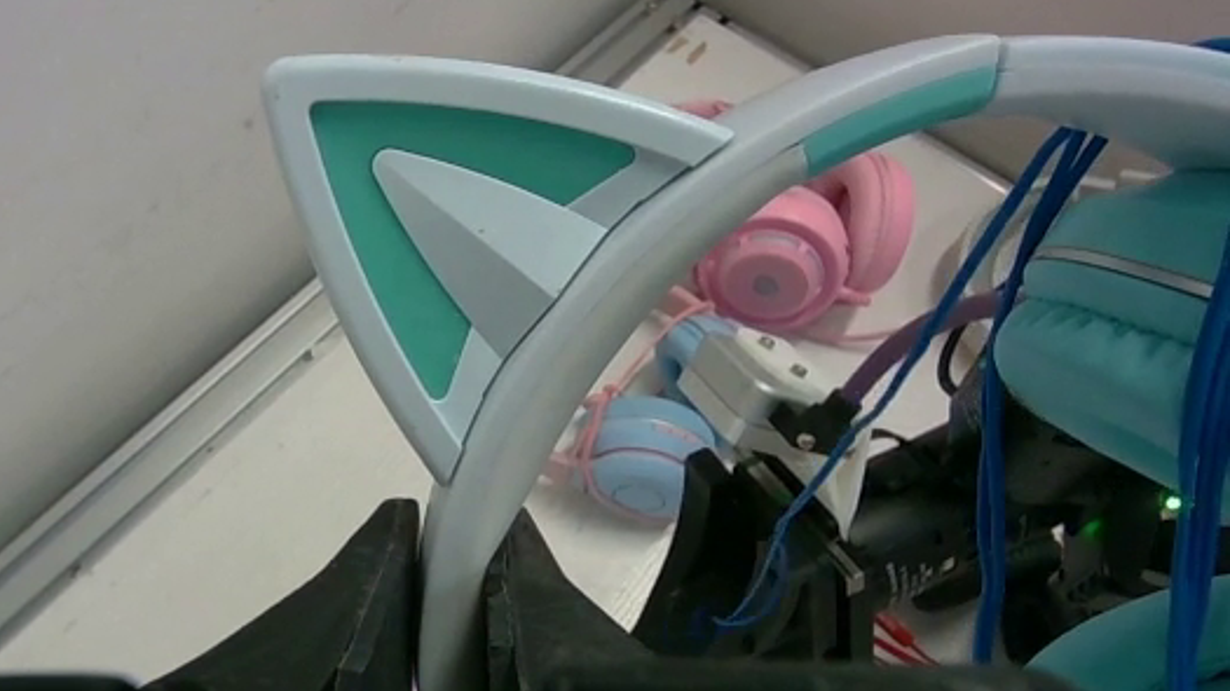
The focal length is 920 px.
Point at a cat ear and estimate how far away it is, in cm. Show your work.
Location: (458, 188)
Opposite edges: (286, 60), (563, 288)
Size in pixels = sqrt((563 - 286)^2 + (288 - 60)^2) = 359 px
True size ≈ 4.4 cm
Distance from the camera = focal length * true size / size in pixels = 920 * 4.4 / 359 = 11.3 cm
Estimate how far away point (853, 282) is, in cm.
62.5
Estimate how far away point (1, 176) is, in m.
0.448
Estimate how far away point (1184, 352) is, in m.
0.117
